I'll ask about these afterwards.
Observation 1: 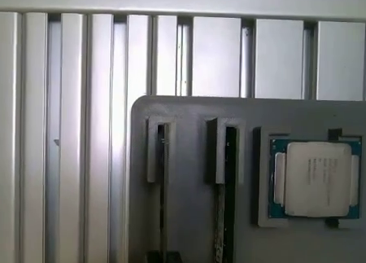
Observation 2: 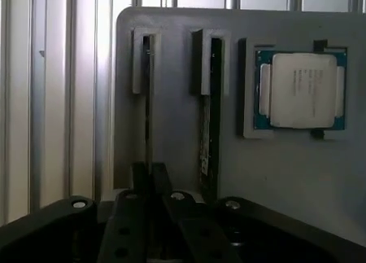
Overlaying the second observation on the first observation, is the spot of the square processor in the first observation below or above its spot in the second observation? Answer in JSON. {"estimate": "below"}
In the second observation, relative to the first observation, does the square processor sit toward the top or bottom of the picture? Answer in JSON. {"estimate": "top"}
